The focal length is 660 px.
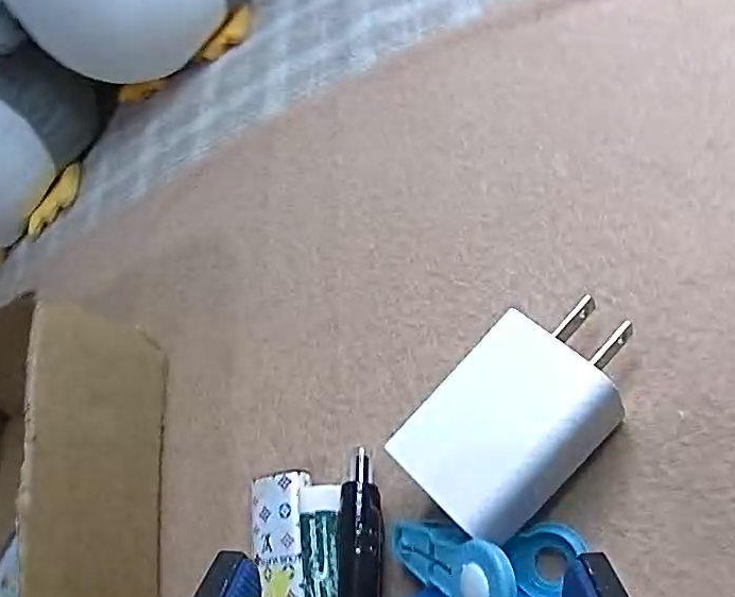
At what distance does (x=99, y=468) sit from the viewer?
21.2 centimetres

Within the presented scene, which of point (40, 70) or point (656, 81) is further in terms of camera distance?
point (40, 70)

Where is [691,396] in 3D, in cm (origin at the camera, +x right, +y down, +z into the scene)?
(7.7, 2.2, 14.2)

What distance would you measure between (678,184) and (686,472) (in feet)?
0.26

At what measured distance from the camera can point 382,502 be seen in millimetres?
181

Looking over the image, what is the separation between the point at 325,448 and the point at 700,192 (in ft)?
0.44

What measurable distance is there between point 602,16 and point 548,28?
20 millimetres

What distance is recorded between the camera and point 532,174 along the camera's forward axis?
0.19 m

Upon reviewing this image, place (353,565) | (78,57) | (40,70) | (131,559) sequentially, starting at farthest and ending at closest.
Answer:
(40,70) > (78,57) > (131,559) > (353,565)

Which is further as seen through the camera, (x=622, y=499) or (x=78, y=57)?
(x=78, y=57)

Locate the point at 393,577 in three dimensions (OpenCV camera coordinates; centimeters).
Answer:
(0.7, 7.6, 16.9)

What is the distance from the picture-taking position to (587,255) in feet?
0.56

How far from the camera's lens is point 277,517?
18.8cm

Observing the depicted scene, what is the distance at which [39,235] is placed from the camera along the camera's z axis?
40.5cm

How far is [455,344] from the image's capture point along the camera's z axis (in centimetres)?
18.6

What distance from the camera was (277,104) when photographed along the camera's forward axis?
28.8cm

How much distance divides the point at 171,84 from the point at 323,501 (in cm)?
28.3

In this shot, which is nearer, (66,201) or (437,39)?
(437,39)

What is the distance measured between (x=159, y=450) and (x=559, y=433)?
16.6 cm

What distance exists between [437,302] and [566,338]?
0.142ft

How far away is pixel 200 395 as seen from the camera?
0.800ft

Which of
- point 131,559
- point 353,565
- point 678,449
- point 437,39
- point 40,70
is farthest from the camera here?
point 40,70

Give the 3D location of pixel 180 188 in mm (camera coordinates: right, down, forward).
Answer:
(-90, -55, 306)
